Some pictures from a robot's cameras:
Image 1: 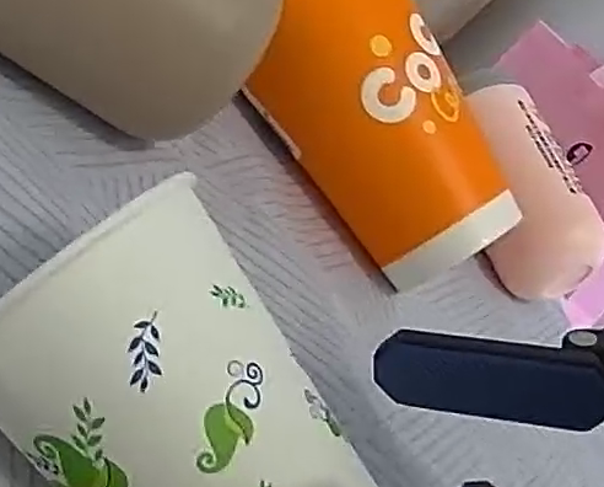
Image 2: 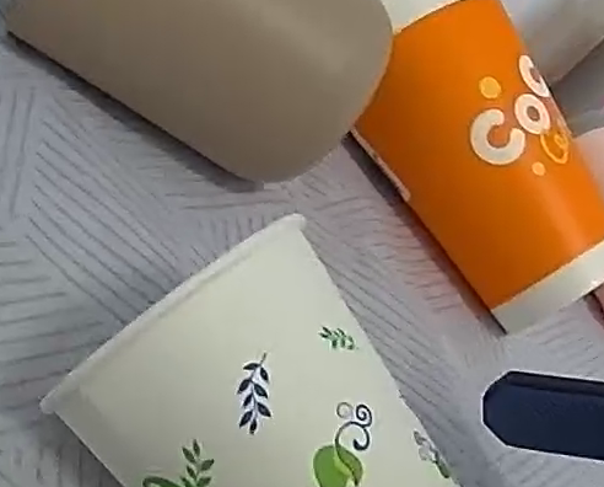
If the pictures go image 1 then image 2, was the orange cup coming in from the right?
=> no
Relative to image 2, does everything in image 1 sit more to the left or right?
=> left
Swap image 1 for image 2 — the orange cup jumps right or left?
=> right
